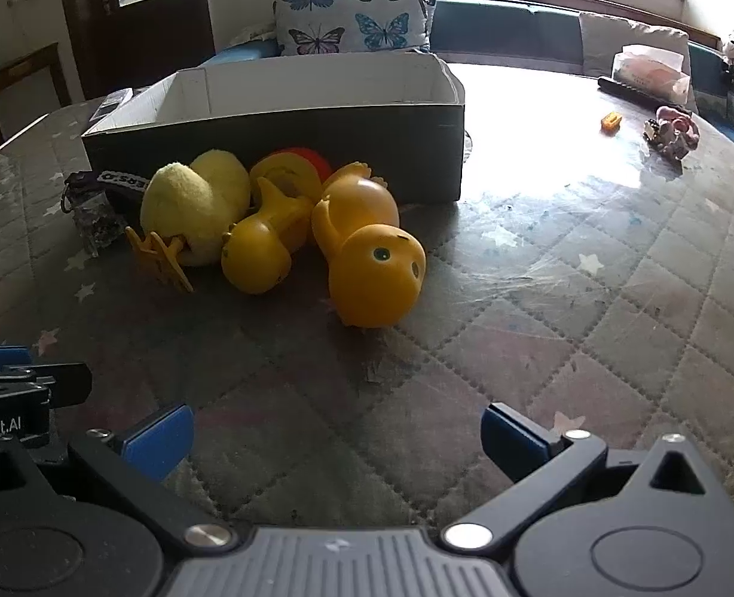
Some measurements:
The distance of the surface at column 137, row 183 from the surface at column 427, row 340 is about 0.224 m.
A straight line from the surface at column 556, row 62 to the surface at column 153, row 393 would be 2.098 m long.
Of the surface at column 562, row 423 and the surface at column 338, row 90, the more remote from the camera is the surface at column 338, row 90.
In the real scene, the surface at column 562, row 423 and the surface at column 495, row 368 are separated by 0.041 m, point to point.
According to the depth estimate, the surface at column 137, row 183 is 0.276 m from the camera.
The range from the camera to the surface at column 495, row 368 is 0.197 m.
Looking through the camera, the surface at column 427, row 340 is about 0.210 m away.
